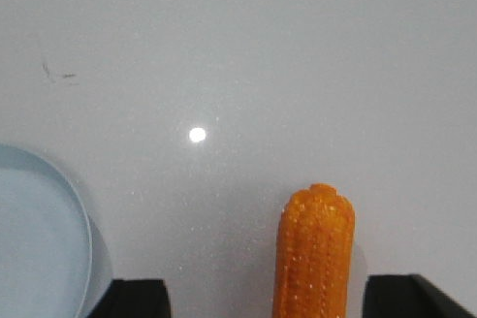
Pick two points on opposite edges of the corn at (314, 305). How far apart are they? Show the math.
Actual size ≈ 3.9 cm
Endpoints: (273, 302), (345, 309)
Size in the image = √((345 - 273)² + (309 - 302)²) = 72 px
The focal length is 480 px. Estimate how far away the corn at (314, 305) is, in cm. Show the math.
Distance from the camera = focal length × actual size / size in the image = 480 × 3.9 / 72 = 26.0 cm
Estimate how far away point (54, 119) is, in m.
0.360
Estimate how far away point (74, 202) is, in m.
0.331
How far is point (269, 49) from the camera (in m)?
0.373
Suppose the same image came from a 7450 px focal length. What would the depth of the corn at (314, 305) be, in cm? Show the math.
Distance from the camera = focal length × actual size / size in the image = 7450 × 3.9 / 72 = 403.5 cm
